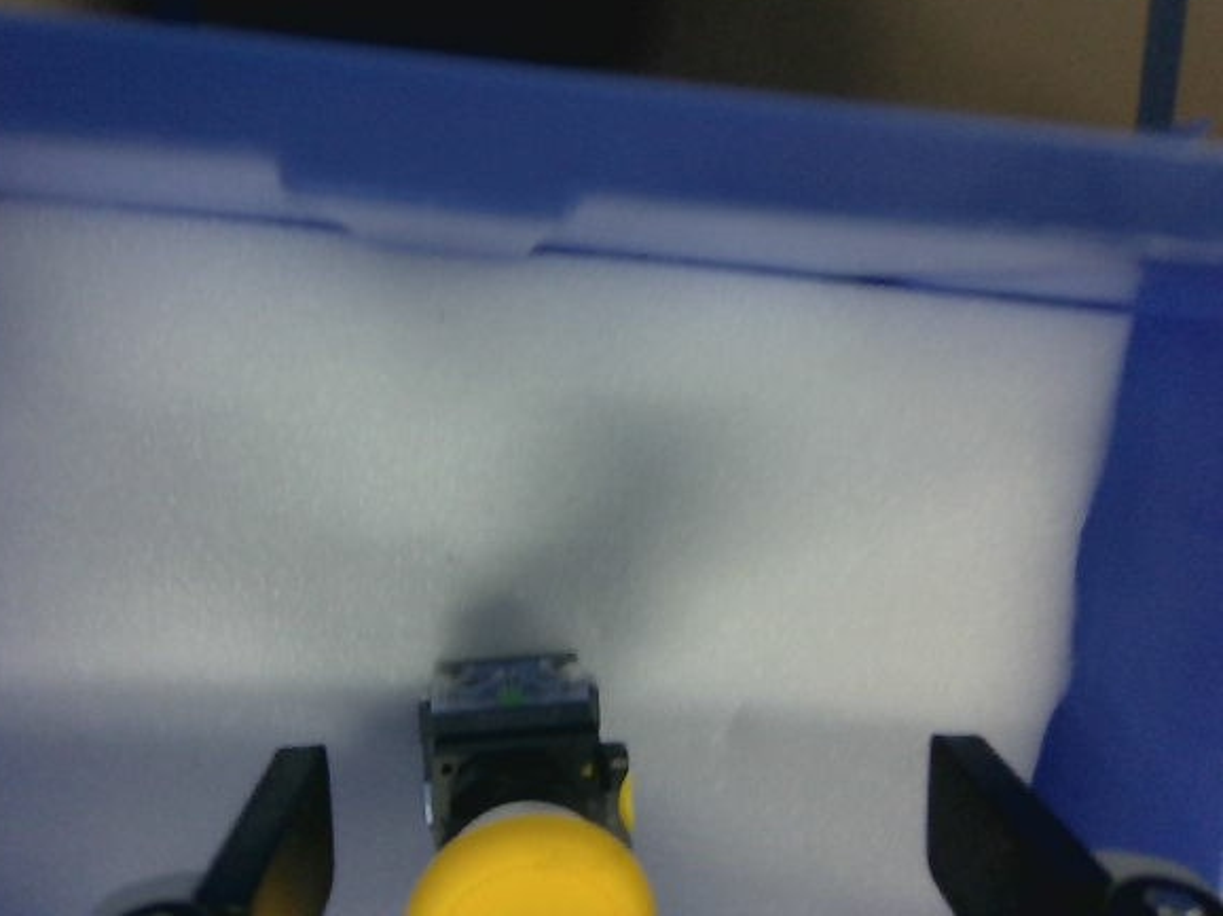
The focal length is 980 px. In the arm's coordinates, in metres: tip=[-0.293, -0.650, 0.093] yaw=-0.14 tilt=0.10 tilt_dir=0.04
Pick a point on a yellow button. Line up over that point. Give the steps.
Yellow button: pixel (530, 864)
Where the gripper would land: (569, 625)
Gap right in the image: about -0.015 m
Gap up in the image: about -0.017 m
Image right, in the arm's axes = (cos(yaw), sin(yaw)) = (cos(-0.14), sin(-0.14)) = (0.990, -0.140)
Image up, in the arm's axes = (-sin(yaw), cos(yaw)) = (0.140, 0.990)
Move = gap right * image right + gap up * image up = -0.015 * (0.990, -0.140) + (-0.017) * (0.140, 0.990) = (-0.017, -0.015) m
Goal = tip + move = (-0.293, -0.650) + (-0.017, -0.015) = (-0.310, -0.665) m
Distance to move = sqrt((-0.017)^2 + (-0.015)^2) = 0.023 m
Already lined up (within 0.02 m)? 0.023 >= 0.02, so no
